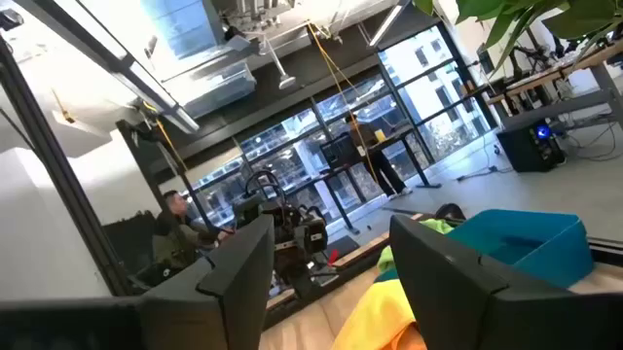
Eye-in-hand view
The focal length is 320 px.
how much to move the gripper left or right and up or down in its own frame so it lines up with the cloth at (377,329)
right: 0.078 meters and down: 0.282 meters
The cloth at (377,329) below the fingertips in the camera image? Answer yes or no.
yes
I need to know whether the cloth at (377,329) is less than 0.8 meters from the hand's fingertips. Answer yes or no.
yes
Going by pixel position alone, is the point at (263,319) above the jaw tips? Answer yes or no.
no
